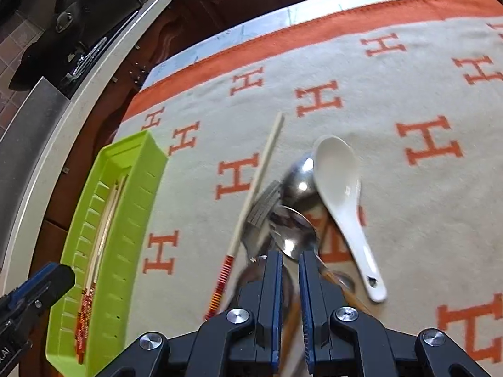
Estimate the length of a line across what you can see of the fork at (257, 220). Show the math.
True size ≈ 6.3 cm
Endpoints: (245, 250), (274, 180)
Apparent size = sqrt((274 - 245)^2 + (250 - 180)^2) = 76 px
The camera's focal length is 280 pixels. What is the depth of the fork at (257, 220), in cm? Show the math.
Distance from the camera = focal length * true size / apparent size = 280 * 6.3 / 76 = 23.2 cm
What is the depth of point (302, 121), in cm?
26.7
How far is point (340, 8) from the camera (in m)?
0.360
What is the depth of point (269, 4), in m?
0.782
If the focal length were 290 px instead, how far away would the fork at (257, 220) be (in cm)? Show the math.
Distance from the camera = focal length * true size / apparent size = 290 * 6.3 / 76 = 24.0 cm
